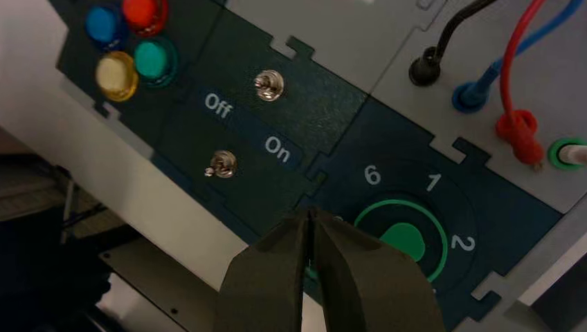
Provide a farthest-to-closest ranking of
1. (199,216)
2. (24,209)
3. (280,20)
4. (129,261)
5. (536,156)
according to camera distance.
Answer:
1. (24,209)
2. (129,261)
3. (199,216)
4. (280,20)
5. (536,156)

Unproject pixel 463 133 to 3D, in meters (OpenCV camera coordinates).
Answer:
(0.079, -0.014, 0.135)

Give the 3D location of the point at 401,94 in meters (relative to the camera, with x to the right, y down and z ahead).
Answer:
(0.053, -0.034, 0.142)

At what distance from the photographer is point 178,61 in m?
0.182

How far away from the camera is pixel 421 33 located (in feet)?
0.449

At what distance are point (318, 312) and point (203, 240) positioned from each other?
12.7 centimetres

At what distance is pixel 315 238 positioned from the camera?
0.121 m

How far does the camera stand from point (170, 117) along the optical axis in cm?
18.7

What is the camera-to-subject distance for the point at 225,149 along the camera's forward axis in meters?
0.176

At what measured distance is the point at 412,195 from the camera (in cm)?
14.4

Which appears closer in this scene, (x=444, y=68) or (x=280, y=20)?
(x=444, y=68)

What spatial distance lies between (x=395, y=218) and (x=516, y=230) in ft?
0.185

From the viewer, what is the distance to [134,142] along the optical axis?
0.652 feet

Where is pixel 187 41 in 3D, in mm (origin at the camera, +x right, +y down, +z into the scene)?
(-64, -75, 179)

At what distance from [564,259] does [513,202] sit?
53mm

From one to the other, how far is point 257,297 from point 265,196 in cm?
10.1

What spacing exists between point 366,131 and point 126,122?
159mm

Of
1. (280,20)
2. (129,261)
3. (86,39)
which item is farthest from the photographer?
(129,261)

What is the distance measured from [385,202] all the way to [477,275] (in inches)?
2.35

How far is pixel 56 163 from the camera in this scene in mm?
351

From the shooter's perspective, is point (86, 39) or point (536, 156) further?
point (86, 39)

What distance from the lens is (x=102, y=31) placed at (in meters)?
0.191

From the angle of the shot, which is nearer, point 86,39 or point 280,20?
point 280,20
